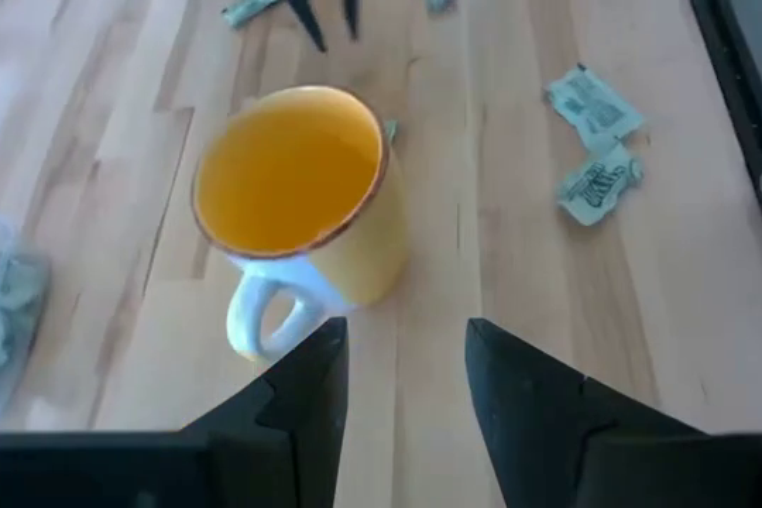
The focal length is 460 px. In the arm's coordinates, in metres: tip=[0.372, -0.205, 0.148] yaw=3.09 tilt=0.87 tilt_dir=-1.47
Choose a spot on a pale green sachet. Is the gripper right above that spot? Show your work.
Pale green sachet: at (590, 191)
Going straight down, the gripper lands at: (435, 427)
Gap right in the picture ~ 0.095 m
Gap up in the picture ~ 0.119 m
Picture right, in the arm's axes = (cos(yaw), sin(yaw)) = (cos(3.09), sin(3.09)) = (-0.999, 0.052)
Picture up, in the arm's axes = (-sin(yaw), cos(yaw)) = (-0.052, -0.999)
Move = gap right * picture right + gap up * picture up = 0.095 * (-0.999, 0.052) + 0.119 * (-0.052, -0.999) = (-0.101, -0.114) m
Target = tip + move = (0.372, -0.205) + (-0.101, -0.114) = (0.271, -0.319) m
Distance to move = sqrt((-0.101)**2 + (-0.114)**2) = 0.152 m
Lined up (within 0.02 m)? 0.152 >= 0.02, so no
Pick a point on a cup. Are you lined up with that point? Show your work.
Cup: at (298, 195)
Going straight down, the gripper lands at: (435, 427)
Gap right in the picture ~ -0.058 m
Gap up in the picture ~ 0.104 m
Picture right, in the arm's axes = (cos(yaw), sin(yaw)) = (cos(3.09), sin(3.09)) = (-0.999, 0.052)
Picture up, in the arm's axes = (-sin(yaw), cos(yaw)) = (-0.052, -0.999)
Move = gap right * picture right + gap up * picture up = -0.058 * (-0.999, 0.052) + 0.104 * (-0.052, -0.999) = (0.053, -0.107) m
Target = tip + move = (0.372, -0.205) + (0.053, -0.107) = (0.425, -0.312) m
Distance to move = sqrt(0.053**2 + (-0.107)**2) = 0.119 m
Lined up (within 0.02 m)? 0.119 >= 0.02, so no
